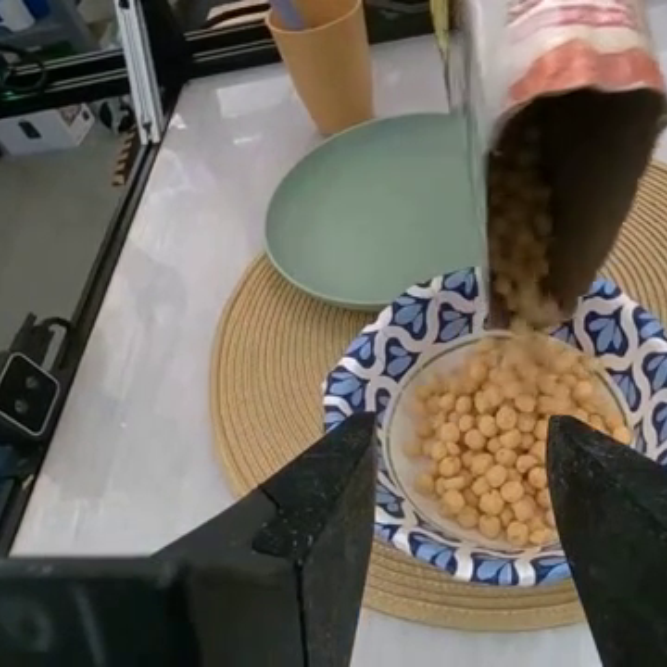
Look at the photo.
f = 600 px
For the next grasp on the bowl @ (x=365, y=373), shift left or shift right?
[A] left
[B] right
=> [A]
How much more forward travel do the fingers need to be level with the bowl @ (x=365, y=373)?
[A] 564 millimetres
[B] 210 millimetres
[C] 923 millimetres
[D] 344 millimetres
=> [B]
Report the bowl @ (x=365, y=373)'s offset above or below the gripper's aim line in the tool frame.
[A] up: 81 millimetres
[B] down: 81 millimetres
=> [B]
